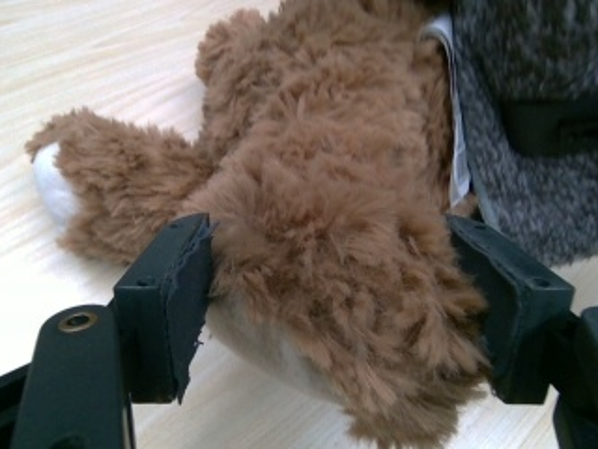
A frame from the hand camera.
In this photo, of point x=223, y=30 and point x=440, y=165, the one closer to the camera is point x=440, y=165.
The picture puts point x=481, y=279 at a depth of 3.2 inches.
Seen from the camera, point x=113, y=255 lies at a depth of 7.6 inches.
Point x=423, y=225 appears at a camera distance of 3.5 inches.
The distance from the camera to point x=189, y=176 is 7.2 inches.
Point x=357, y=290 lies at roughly 3.2 inches from the camera.
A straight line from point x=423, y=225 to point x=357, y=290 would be 0.8 inches long.
